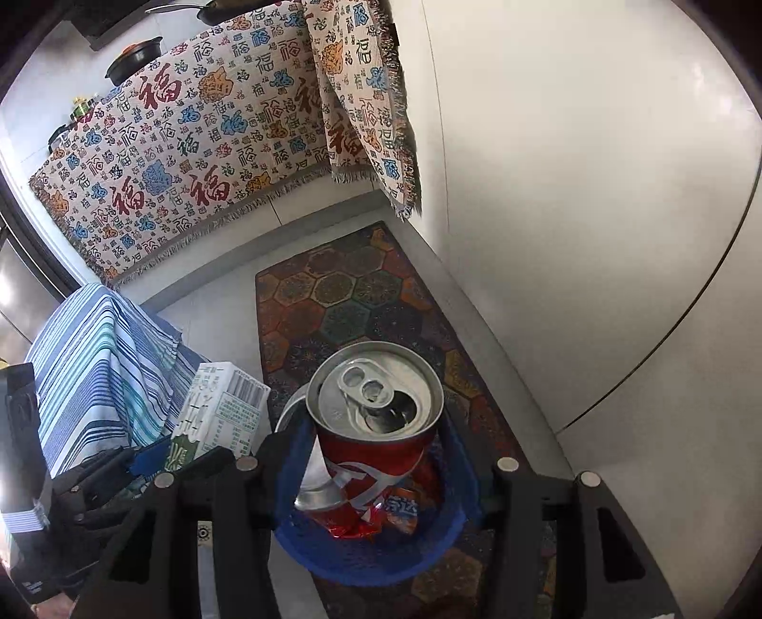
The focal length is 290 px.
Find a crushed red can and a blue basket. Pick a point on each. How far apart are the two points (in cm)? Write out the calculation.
Crushed red can: at (374, 398), depth: about 9.9 cm
Blue basket: at (350, 562), depth: about 27.0 cm
Gap in the image plane: about 26.1 cm
Depth gap = 27.0 - 9.9 = 17.1 cm
Total distance = sqrt(gap in the image plane^2 + depth gap^2) = sqrt(26.1^2 + 17.1^2) = 31.2 cm
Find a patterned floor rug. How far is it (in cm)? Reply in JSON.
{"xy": [353, 289], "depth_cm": 79.8}
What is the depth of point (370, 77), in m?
0.400
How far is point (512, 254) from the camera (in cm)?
36.9
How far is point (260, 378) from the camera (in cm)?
68.8
